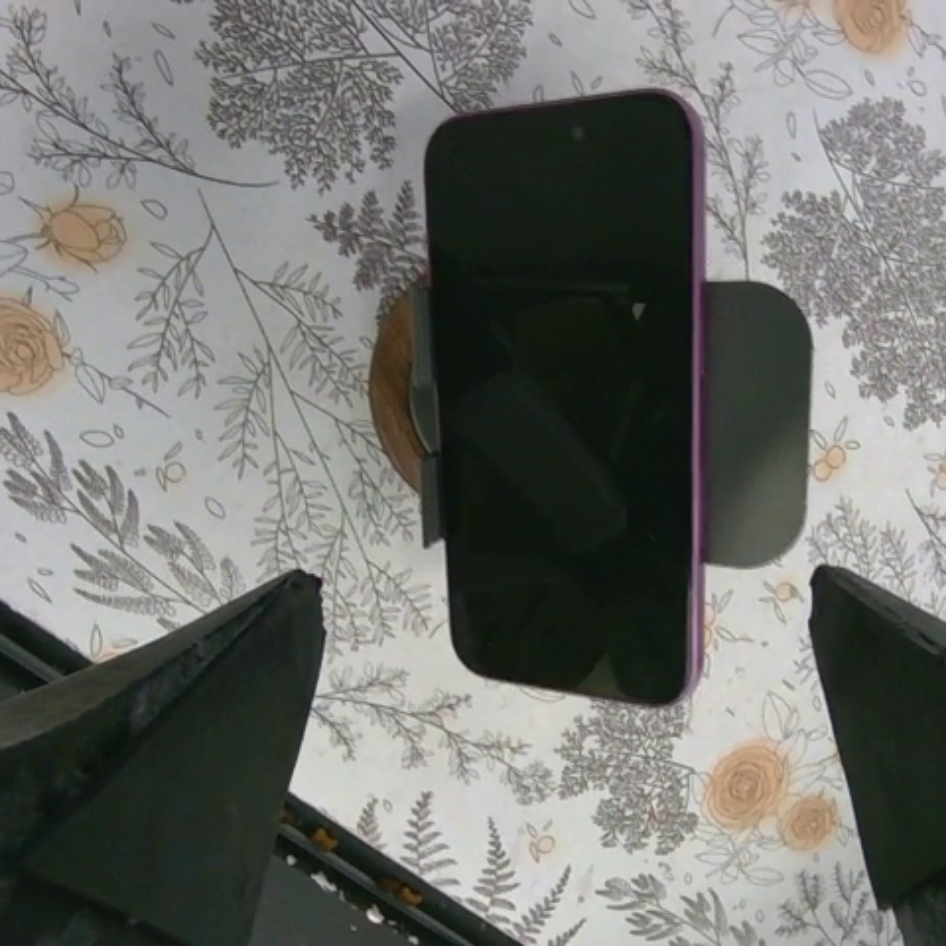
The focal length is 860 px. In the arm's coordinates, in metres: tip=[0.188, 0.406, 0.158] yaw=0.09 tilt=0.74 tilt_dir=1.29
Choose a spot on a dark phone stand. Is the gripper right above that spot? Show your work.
Dark phone stand: at (755, 355)
Where the gripper would land: (479, 505)
Error right in the image ≈ 0.058 m
Error up in the image ≈ 0.038 m
Image right, in the arm's axes = (cos(yaw), sin(yaw)) = (cos(0.09), sin(0.09)) = (0.996, 0.090)
Image up, in the arm's axes = (-sin(yaw), cos(yaw)) = (-0.090, 0.996)
Move = error right × image right + error up × image up = 0.058 × (0.996, 0.090) + 0.038 × (-0.090, 0.996) = (0.054, 0.043) m
Goal = tip + move = (0.188, 0.406) + (0.054, 0.043) = (0.242, 0.449) m
Length of the move = √(0.054² + 0.043²) = 0.069 m
Lined up (within 0.02 m)? 0.069 ≥ 0.02, so no
